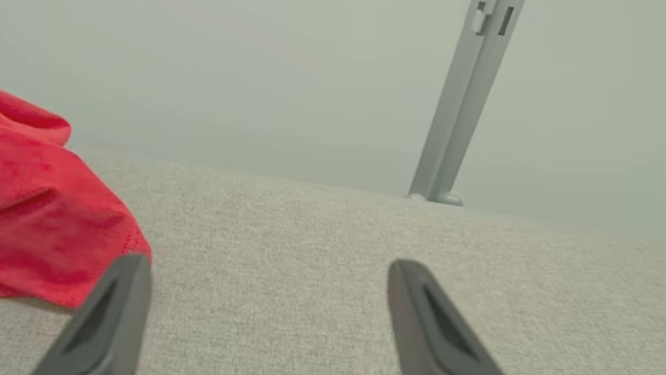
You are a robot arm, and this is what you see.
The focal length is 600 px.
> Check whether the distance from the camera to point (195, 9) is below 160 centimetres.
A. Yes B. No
A.
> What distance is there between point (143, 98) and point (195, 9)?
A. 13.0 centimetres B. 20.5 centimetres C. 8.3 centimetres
A.
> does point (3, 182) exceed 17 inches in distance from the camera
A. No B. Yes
A.
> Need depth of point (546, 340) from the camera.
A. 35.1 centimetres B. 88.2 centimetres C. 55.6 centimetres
A.
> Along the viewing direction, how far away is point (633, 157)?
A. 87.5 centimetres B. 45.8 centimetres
A.
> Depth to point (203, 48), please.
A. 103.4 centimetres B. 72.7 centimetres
B.
